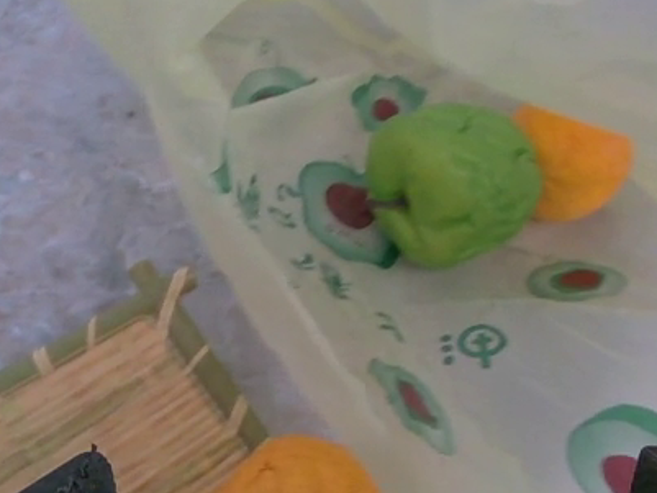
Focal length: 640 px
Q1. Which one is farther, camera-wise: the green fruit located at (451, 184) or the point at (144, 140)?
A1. the point at (144, 140)

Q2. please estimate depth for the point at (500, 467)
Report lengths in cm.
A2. 24.5 centimetres

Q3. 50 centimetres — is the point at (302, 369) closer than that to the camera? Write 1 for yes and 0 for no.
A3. 1

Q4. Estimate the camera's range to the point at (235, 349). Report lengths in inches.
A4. 9.9 inches

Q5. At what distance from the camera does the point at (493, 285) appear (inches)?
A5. 11.7 inches

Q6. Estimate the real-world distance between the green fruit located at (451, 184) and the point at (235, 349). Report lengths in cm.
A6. 10.7 centimetres

